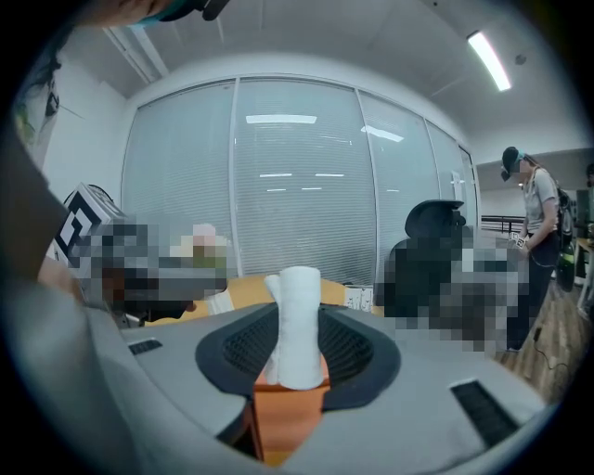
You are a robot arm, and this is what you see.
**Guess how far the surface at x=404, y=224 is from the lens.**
1.197 metres

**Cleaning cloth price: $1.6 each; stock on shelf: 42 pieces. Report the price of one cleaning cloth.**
One cleaning cloth costs $1.6.

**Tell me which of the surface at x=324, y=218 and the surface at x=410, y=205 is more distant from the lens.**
the surface at x=410, y=205

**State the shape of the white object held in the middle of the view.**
Roughly cylindrical

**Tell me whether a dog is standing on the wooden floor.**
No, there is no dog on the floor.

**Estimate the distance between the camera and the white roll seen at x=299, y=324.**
0.099 metres

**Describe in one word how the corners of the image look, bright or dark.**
Dark

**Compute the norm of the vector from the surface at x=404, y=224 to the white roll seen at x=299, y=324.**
1.540 metres

